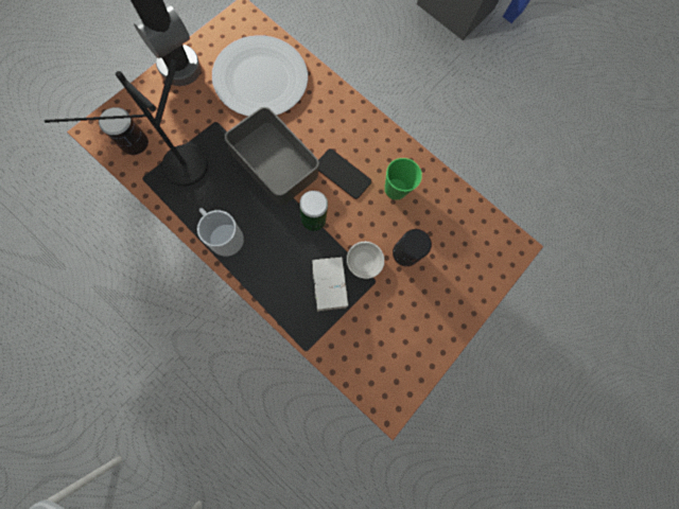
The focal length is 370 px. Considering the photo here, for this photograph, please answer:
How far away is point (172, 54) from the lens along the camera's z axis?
3.152 ft

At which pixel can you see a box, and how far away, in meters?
[329,284], 0.888 meters

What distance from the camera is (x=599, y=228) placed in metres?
1.921

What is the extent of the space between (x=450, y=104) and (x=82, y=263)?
2015 millimetres

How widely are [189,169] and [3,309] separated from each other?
134.1cm

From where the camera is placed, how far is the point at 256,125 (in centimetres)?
101.5

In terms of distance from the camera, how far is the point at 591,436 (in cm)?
168.3

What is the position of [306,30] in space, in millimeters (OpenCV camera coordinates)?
(-187, -1256, 2063)

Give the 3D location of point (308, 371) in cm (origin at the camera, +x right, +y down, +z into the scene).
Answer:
(-14.1, 52.7, 165.6)

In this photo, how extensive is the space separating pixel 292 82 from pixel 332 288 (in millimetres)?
621

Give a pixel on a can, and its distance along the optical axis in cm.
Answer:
(412, 247), 87.3 cm

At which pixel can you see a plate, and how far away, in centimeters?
(259, 74), 106.8 centimeters

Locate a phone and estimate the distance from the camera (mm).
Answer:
(343, 174), 1013 mm

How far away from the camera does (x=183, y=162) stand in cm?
96.2

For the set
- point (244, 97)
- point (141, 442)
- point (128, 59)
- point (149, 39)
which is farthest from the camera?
point (128, 59)

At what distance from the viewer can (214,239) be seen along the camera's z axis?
3.115 ft

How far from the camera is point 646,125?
6.848 ft

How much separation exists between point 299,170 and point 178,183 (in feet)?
1.047

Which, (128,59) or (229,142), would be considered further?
(128,59)

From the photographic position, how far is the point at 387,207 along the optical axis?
3.313 ft

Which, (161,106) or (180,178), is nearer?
(161,106)
